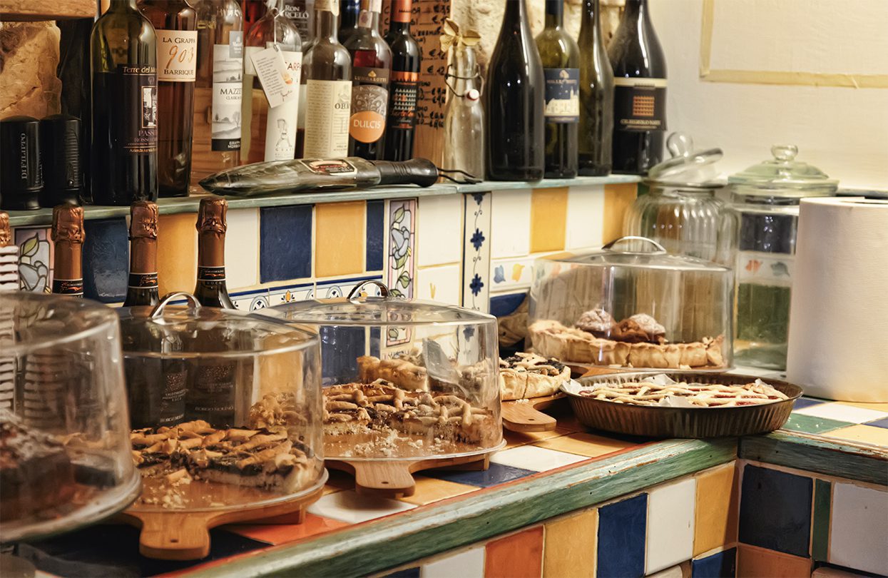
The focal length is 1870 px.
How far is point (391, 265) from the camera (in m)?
2.791
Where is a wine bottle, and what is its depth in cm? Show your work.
Position in the image: (211, 254)
Endpoints: (210, 197), (212, 306)
Size in pixels = √((212 - 210)² + (306 - 197)²) = 109 px
True size ≈ 13.3 cm
Depth = focal length · true size / size in pixels = 1870 · 13.3 / 109 = 228.2 cm
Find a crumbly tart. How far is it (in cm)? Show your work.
Position in the image: (623, 350)
Endpoints: (531, 337), (723, 359)
Size in pixels = √((723 - 531)² + (359 - 337)²) = 193 px
True size ≈ 29.0 cm
Depth = focal length · true size / size in pixels = 1870 · 29.0 / 193 = 281.0 cm
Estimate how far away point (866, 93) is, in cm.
311.7
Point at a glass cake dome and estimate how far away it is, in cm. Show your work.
Position in the image: (402, 375)
Endpoints: (257, 312), (500, 422)
Size in pixels = √((500 - 257)² + (422 - 312)²) = 267 px
True size ≈ 32.7 cm
Depth = focal length · true size / size in pixels = 1870 · 32.7 / 267 = 229.0 cm
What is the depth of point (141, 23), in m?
2.312
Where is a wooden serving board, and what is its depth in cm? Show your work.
Position in the image: (199, 524)
Endpoints: (138, 536), (319, 495)
Size in pixels = √((319 - 138)² + (536 - 495)²) = 186 px
True size ≈ 19.2 cm
Depth = focal length · true size / size in pixels = 1870 · 19.2 / 186 = 193.0 cm
